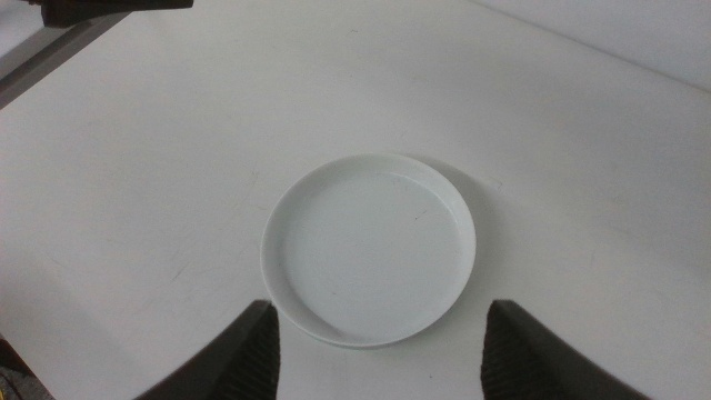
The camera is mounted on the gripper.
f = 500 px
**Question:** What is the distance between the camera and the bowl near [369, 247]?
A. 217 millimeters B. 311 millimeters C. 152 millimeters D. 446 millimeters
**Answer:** D

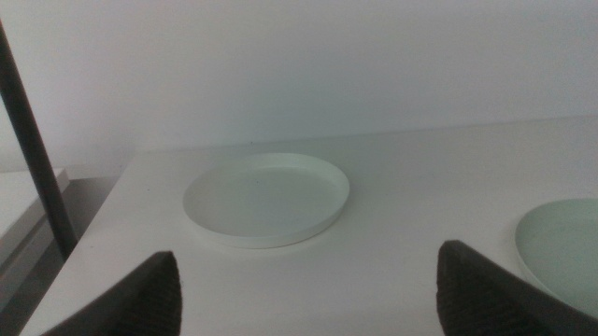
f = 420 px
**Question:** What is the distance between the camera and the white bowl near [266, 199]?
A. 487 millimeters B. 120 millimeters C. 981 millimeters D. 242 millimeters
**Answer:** A

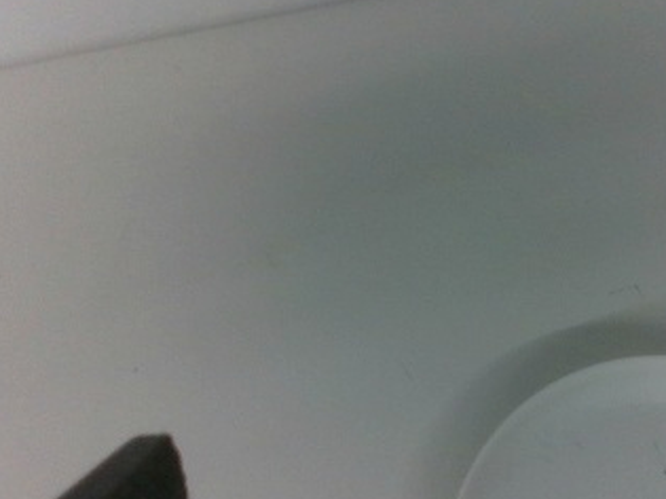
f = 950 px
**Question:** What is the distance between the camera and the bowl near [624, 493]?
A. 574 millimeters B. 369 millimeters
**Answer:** B

